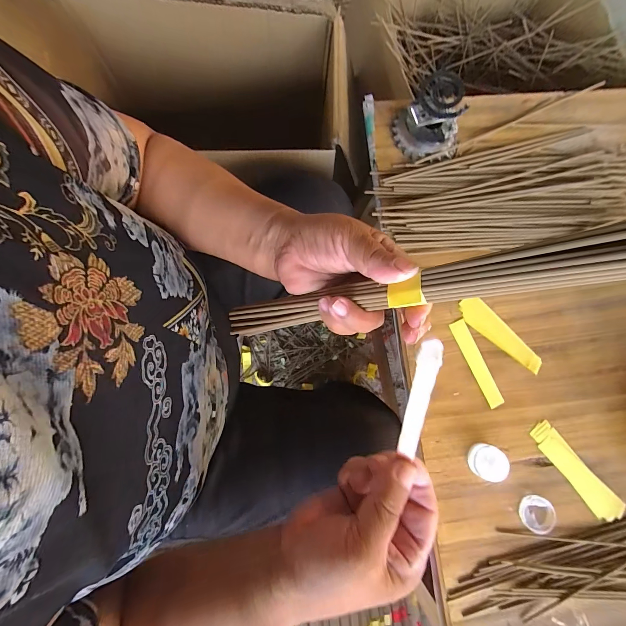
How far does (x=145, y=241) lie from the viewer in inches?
8.20

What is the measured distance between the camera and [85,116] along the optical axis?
0.671 feet

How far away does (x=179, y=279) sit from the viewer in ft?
0.77

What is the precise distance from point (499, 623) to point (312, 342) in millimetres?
575

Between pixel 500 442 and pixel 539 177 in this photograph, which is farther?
pixel 539 177

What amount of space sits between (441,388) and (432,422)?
0.137 ft

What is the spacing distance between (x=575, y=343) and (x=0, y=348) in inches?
21.17

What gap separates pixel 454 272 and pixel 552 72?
1.552 feet

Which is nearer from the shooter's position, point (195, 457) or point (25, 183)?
point (25, 183)

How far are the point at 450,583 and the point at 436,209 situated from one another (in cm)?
44.0

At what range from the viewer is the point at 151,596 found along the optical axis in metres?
0.23

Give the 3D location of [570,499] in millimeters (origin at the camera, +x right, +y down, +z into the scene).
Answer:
(301, 219, 356)

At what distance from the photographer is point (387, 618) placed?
65.5 cm

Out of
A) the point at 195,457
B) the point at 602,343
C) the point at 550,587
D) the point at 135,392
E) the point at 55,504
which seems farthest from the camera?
the point at 602,343

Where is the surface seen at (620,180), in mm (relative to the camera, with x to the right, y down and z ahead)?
(426, -184, 421)

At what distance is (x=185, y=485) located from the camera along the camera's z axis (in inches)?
8.85

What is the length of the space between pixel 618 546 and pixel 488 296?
31.3 cm

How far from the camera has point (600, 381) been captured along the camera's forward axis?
38.4 cm

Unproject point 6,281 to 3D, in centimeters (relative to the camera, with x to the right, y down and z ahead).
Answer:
(-13.2, -1.4, 13.1)

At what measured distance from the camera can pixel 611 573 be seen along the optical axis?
1.107 feet

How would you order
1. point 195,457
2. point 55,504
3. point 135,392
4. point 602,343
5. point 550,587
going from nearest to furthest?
point 55,504
point 135,392
point 195,457
point 550,587
point 602,343

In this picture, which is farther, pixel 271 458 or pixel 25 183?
pixel 271 458

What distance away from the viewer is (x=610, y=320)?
0.40m
